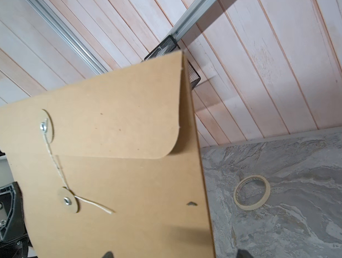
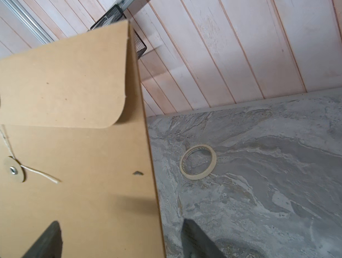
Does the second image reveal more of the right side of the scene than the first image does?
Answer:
yes
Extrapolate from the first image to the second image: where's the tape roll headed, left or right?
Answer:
left
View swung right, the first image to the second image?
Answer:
yes
